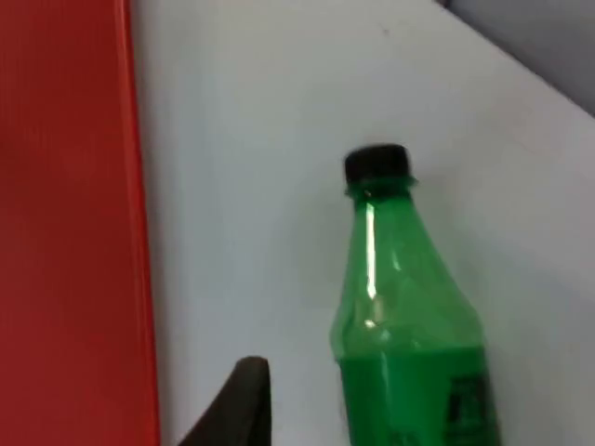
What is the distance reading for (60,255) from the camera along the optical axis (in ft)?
0.88

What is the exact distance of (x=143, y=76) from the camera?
0.944 ft

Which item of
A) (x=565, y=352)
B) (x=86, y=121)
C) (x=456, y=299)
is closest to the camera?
(x=456, y=299)

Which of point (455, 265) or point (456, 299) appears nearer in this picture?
point (456, 299)

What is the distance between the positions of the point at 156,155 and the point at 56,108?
0.181 feet

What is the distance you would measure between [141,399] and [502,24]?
0.26m

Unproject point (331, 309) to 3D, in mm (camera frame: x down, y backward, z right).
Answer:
(33, -265, 16)

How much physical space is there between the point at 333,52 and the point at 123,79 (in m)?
0.11

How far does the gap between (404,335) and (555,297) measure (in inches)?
3.87

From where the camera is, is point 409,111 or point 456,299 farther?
point 409,111

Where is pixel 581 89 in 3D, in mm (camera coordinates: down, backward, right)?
(-78, -299, 149)

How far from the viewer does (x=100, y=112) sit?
28.1 centimetres

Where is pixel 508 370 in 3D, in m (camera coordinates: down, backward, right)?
(0.059, -0.258, 0.096)

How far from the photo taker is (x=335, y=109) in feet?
0.93

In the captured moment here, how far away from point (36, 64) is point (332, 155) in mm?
156

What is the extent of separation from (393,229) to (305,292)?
5.8 cm

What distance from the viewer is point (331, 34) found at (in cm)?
29.1

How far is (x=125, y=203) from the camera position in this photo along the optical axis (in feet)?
0.89

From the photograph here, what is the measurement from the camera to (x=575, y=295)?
26.4 centimetres

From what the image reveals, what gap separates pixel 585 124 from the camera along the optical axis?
10.99 inches

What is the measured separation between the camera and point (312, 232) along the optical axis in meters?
0.27

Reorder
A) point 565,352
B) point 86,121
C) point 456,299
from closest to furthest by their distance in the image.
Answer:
point 456,299, point 565,352, point 86,121

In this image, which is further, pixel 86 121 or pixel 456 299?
pixel 86 121
